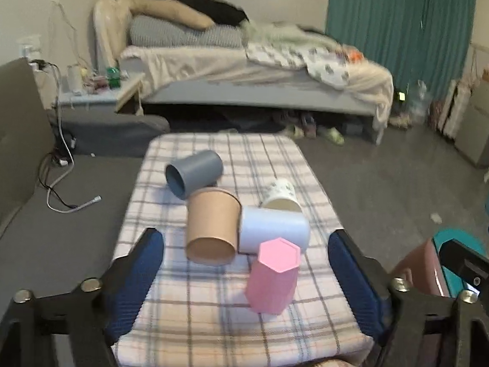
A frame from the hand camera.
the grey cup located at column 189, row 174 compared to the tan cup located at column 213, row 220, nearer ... The tan cup.
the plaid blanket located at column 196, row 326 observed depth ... 0.284 meters.
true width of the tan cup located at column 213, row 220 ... 0.072 meters.
